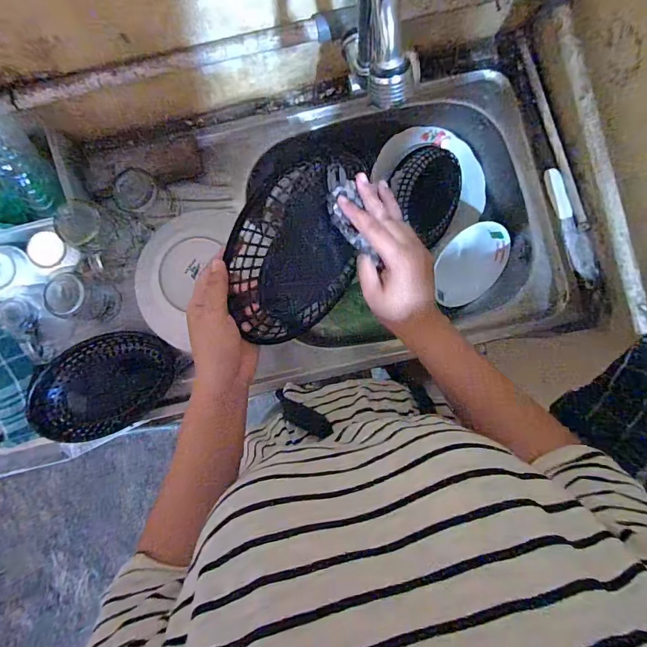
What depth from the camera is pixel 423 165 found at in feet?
2.102

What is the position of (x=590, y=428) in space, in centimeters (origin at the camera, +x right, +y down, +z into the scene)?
(33.3, 13.1, 49.6)

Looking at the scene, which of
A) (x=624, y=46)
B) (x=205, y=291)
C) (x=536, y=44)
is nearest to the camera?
(x=205, y=291)

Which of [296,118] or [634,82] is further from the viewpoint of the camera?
[296,118]

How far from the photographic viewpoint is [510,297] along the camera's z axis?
0.619 m

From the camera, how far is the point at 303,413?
1.521 feet

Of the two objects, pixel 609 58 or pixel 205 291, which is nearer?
pixel 205 291

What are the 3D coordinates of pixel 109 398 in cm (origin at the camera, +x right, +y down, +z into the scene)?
(-32.4, 11.3, 60.1)

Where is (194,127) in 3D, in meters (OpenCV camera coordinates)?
(-0.199, -0.304, 0.615)

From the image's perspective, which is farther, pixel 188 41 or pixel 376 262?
pixel 188 41

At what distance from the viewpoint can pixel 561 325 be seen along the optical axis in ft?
1.999

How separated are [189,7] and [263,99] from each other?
0.189 meters

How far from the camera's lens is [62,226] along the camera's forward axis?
20.12 inches

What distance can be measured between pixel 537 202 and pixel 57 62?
67.3cm

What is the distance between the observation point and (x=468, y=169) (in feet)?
2.292

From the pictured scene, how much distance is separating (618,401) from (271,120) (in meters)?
0.629

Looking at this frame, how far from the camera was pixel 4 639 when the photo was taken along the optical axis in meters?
1.254

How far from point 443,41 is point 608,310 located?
1.580ft

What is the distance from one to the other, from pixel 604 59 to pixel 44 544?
1.812m

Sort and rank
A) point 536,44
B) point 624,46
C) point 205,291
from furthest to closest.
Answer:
1. point 536,44
2. point 624,46
3. point 205,291

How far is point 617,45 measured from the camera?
475 mm

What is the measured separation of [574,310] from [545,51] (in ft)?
1.266

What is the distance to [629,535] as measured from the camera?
24.6 centimetres
